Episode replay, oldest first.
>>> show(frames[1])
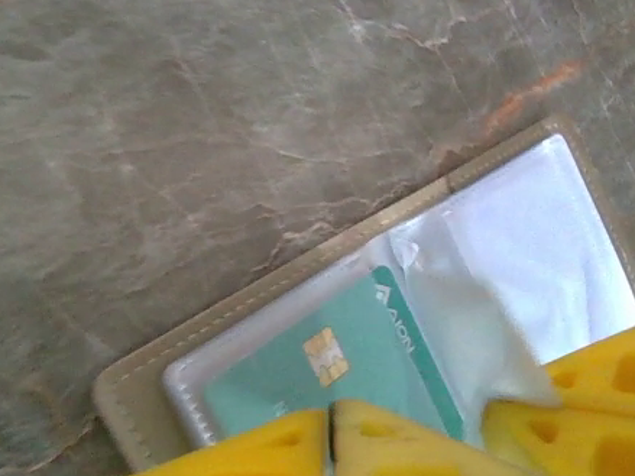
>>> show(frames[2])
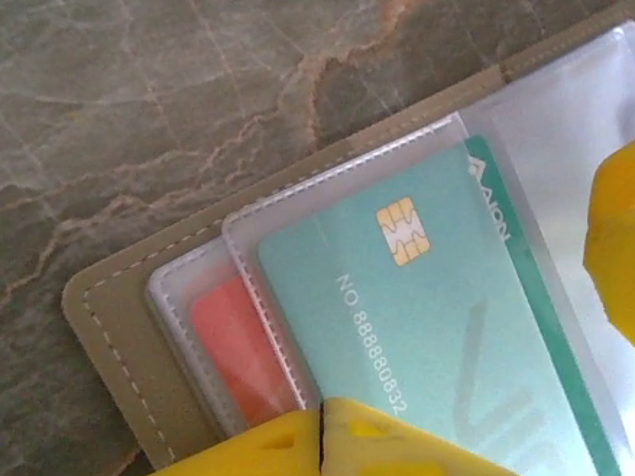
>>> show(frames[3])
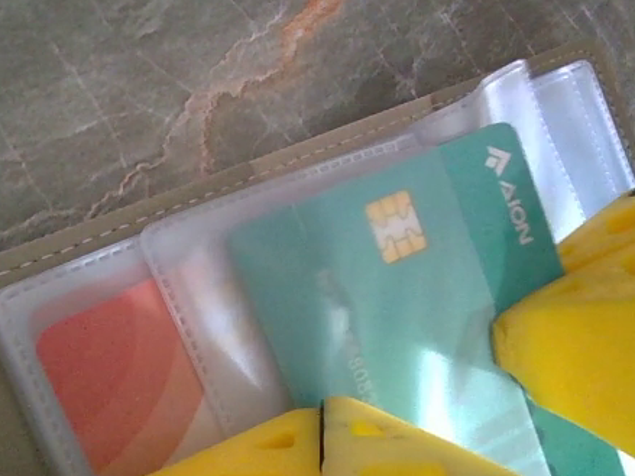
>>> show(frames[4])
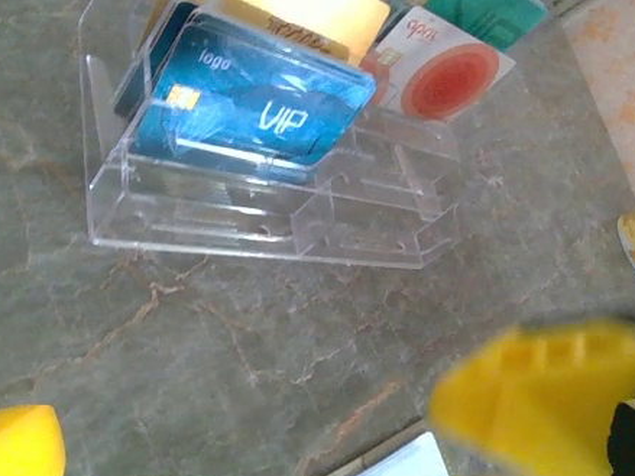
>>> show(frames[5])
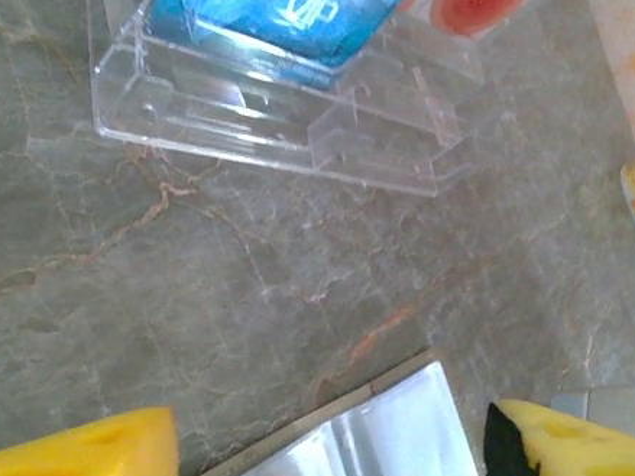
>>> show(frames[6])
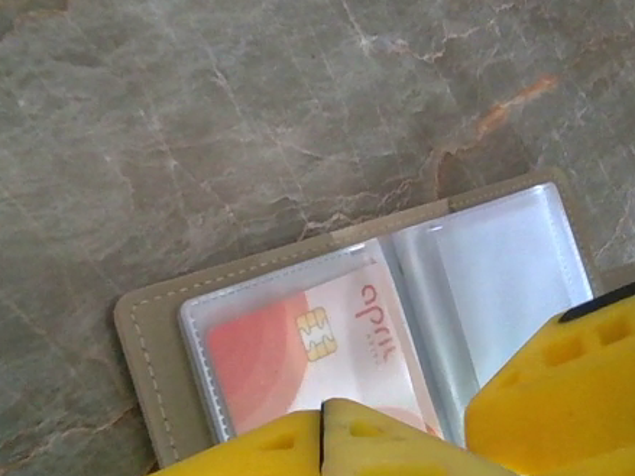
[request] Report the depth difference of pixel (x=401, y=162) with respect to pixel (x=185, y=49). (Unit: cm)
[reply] around 3.0 cm
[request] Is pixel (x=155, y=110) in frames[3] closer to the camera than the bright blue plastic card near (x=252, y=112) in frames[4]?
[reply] yes
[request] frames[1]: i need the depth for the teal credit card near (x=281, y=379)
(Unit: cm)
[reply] around 12.6 cm
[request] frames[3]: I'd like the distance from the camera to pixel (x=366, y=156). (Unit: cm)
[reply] around 10.7 cm
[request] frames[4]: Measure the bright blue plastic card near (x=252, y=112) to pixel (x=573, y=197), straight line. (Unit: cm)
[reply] around 43.6 cm
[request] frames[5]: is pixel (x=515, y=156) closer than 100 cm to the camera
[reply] yes
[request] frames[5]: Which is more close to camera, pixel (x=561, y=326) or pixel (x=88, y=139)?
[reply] pixel (x=88, y=139)
